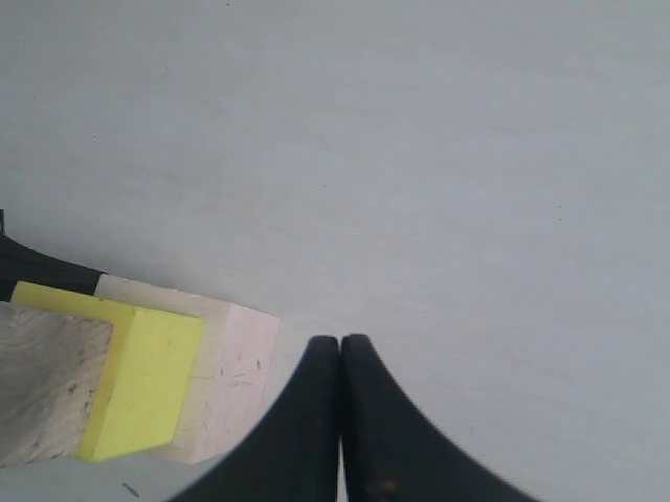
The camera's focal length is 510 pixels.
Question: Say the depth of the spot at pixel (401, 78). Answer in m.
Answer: 0.361 meters

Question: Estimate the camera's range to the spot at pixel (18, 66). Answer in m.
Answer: 0.452 meters

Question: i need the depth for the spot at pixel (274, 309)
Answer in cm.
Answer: 34.0 centimeters

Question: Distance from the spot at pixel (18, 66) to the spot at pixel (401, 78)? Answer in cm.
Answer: 33.6 centimeters

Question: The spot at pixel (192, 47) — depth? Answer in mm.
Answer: 412 millimeters

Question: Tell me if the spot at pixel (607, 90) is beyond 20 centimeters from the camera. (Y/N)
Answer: Y

